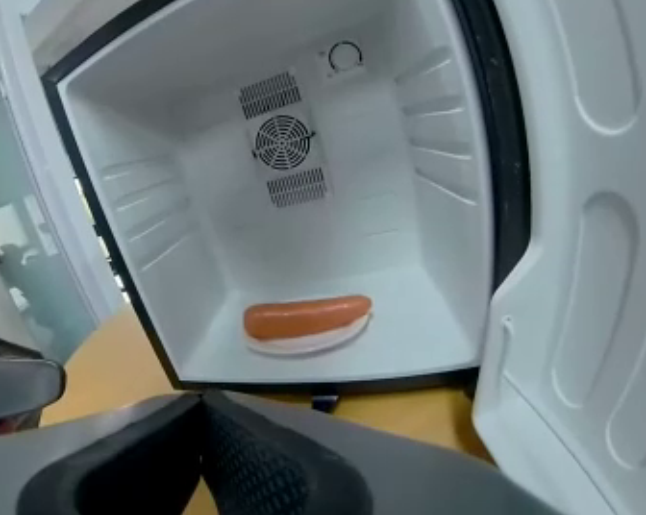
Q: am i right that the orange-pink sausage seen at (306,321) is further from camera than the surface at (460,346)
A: yes
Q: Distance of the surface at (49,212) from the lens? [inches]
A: It's about 32.0 in away.
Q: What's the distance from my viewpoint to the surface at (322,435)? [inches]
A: That's 3.1 in.
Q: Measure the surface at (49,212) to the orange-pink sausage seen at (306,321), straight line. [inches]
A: I'd say 46.7 in.
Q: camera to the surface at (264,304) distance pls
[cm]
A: Somewhere near 40.4 cm.
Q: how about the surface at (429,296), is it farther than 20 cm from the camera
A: yes
